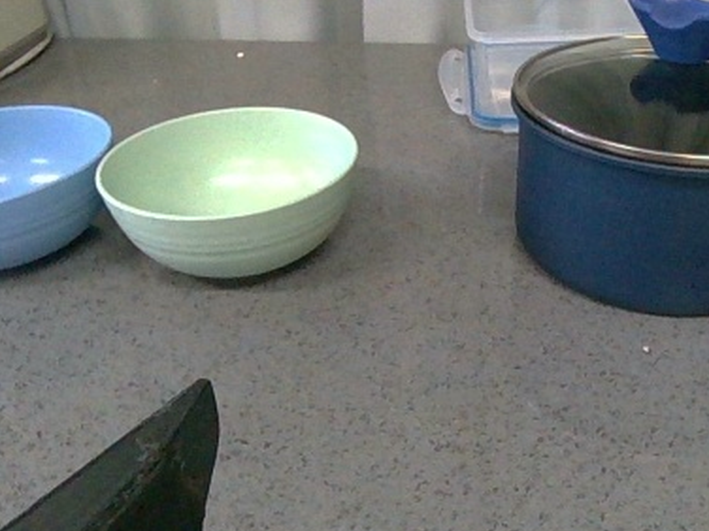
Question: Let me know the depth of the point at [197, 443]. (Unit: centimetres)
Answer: 9.6

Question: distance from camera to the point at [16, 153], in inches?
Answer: 19.1

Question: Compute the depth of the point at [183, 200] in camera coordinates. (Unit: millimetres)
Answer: 444

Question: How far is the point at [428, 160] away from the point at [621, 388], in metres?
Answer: 0.245

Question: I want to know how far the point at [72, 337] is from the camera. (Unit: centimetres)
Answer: 37.4

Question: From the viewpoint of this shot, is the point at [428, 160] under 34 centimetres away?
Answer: No.

